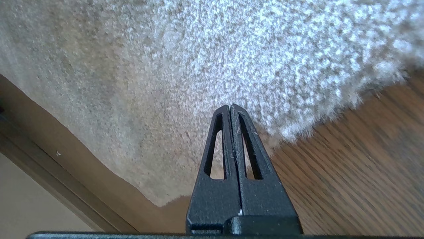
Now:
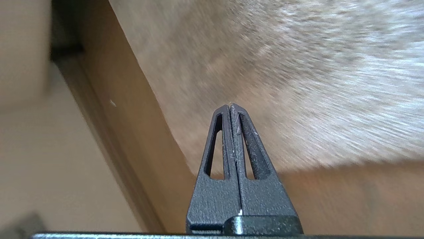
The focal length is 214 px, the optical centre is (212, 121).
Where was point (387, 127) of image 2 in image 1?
out of view
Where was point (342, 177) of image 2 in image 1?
[336, 137]
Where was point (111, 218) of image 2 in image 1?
out of view
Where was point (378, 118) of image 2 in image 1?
out of view
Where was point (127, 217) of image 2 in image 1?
out of view
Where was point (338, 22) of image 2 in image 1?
out of view
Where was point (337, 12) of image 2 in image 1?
out of view
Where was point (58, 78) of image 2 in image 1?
out of view
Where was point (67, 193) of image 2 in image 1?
out of view
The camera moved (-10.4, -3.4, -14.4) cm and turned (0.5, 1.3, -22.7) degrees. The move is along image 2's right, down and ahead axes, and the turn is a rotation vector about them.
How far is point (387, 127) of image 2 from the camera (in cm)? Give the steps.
Same point in image 1: out of view, so can't triangulate
Depth ~ 20.5 cm
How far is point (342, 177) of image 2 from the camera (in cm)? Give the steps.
Same point in image 1: (336, 137)
Lens distortion: small
With the camera's turn undone = (336, 137) rotated by (-0.5, -1.3, 22.7) degrees = (314, 184)
Disparity in x = 314 - 342 = -28 px
Pixels from centre = 314 - 212 = 102 px
Depth = (focal length * move right - pixels from centre * move ahead) / disparity = (214 * (-10.4) - 102 * (-14.4)) / (-28) = (-2225.6 - (-1468.8)) / (-28) = -756.8 / (-28) = 27.0 cm
